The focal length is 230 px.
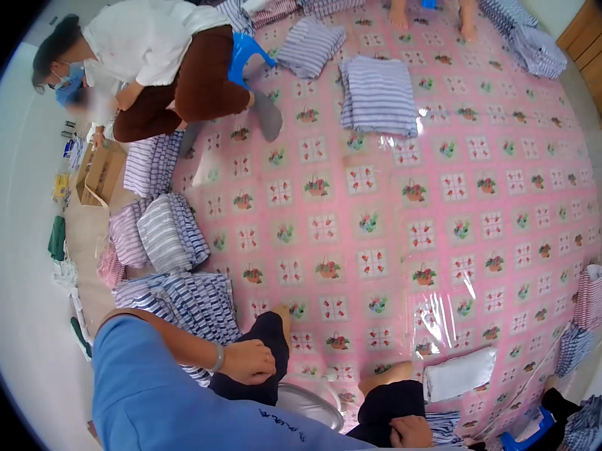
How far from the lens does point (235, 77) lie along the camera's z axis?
0.715m

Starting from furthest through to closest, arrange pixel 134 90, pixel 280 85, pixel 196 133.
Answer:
pixel 196 133 → pixel 280 85 → pixel 134 90

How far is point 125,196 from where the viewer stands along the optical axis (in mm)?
1217

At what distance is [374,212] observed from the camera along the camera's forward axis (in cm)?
73.6

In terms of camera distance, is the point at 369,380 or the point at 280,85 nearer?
the point at 369,380

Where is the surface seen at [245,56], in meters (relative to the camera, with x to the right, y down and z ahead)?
(-0.233, -0.656, 0.701)

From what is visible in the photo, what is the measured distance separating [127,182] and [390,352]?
1.399m

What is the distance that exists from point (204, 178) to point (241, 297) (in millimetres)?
532

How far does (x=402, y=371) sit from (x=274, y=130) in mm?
1051

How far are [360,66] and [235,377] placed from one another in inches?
38.71

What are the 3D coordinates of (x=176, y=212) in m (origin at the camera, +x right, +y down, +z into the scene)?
(-0.534, -0.053, 0.882)

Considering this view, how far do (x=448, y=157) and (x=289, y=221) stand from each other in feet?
2.037

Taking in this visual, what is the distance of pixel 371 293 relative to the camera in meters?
0.737

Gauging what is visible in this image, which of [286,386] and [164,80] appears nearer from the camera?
[164,80]

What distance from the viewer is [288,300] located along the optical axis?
2.721ft

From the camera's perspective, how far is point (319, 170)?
0.794 meters

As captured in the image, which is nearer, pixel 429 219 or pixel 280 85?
pixel 429 219

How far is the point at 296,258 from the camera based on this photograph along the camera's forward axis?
2.681 feet

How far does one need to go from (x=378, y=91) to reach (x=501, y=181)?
0.567 meters

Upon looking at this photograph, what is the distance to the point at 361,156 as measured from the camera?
2.460 feet

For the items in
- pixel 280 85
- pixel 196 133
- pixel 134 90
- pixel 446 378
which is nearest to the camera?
pixel 134 90

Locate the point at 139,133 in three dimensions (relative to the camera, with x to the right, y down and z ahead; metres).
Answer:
(-0.629, -0.348, 0.673)

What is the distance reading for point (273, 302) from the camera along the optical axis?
843mm
